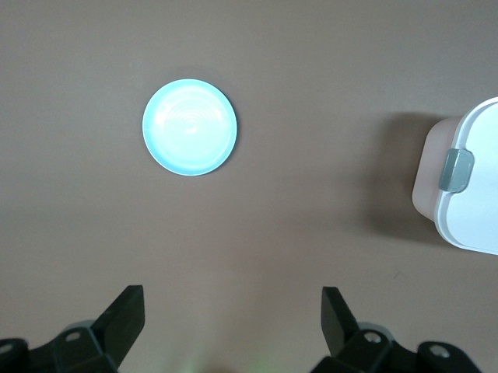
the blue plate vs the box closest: the box
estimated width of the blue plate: 18.6 cm
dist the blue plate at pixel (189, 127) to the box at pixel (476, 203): 50.7 cm
